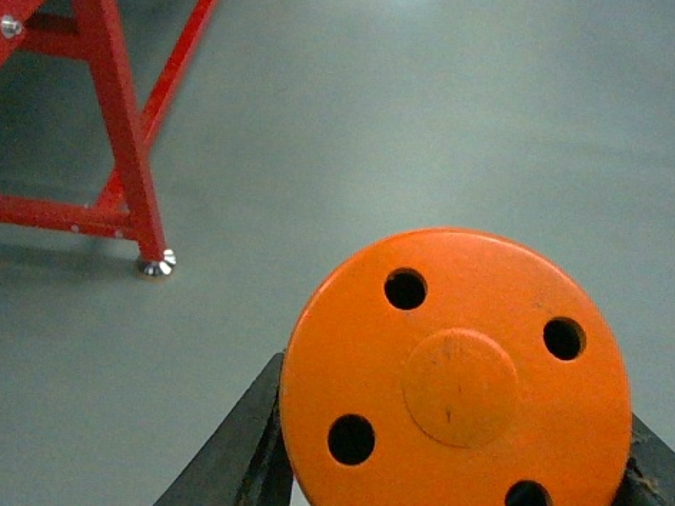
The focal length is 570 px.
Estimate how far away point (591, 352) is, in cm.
7.4
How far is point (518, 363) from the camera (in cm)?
7.3
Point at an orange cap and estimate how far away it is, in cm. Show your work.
Pixel: (458, 412)
Opposite edges: (281, 388), (627, 388)
Apparent span = 627 − 281 = 346 px
Real span ≈ 4.5 cm
Distance from the camera = focal length × real span / apparent span = 570 × 4.5 / 346 = 7.4 cm
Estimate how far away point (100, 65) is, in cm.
78.5
